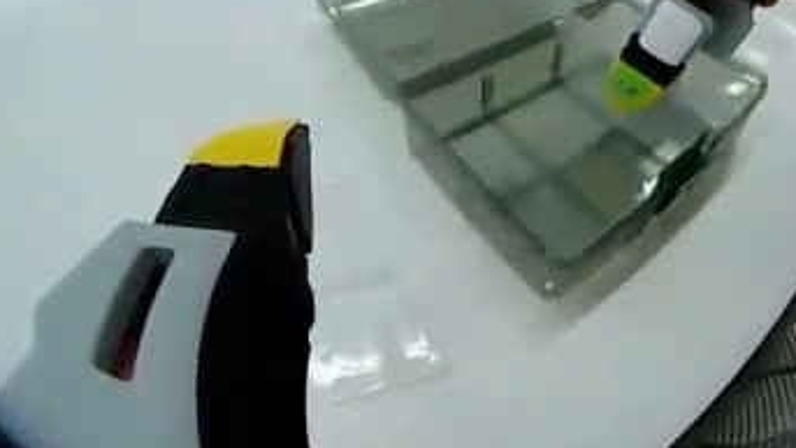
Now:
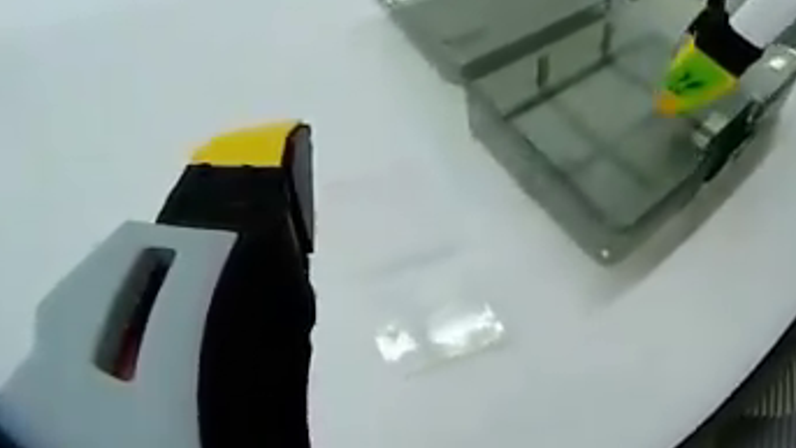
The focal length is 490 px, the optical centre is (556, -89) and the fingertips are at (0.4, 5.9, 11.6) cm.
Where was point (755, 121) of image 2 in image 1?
[710, 151]
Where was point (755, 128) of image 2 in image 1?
[709, 159]
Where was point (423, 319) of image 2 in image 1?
[357, 345]
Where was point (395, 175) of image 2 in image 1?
[335, 192]
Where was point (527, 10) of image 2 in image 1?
[476, 26]
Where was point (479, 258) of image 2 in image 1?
[417, 285]
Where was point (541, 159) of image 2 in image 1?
[480, 184]
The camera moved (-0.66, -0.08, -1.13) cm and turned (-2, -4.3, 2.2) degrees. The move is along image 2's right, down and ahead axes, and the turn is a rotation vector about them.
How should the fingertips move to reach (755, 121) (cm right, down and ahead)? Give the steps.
Match in image 1: (710, 151)
Lens distortion: too large to triangulate
Depth ≈ 21.2 cm
Right of the camera ≈ 9.8 cm
Down from the camera ≈ 10.4 cm
Offset = (right, down, depth) - fingertips = (9.8, 10.4, 21.2) - (0.4, 5.9, 11.6) = (9.4, 4.5, 9.6) cm
Would closing now pinch that exact spot? no
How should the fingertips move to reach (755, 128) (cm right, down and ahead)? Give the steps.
Match in image 1: (709, 159)
Lens distortion: large, but it mostly cancels out here
Without the rotation = (709, 159) rotated by (2, 4.3, -2.2) degrees = (757, 138)
Shift in y = 138 - 128 = 10 px
Pixels from centre = 138 - (-89) = 227 px
Depth = (focal length · move down - pixels from centre · move ahead) / shift = (490 · (-0.08) - 227 · (-1.13)) / 10 = (-39.2 - (-256.51)) / 10 = 217.31 / 10 = 21.7 cm
Right of the camera ≈ 10.2 cm
Down from the camera ≈ 11.0 cm
Offset = (right, down, depth) - fingertips = (10.2, 11.0, 21.7) - (0.4, 5.9, 11.6) = (9.8, 5.1, 10.1) cm
Would closing now pinch that exact spot? no
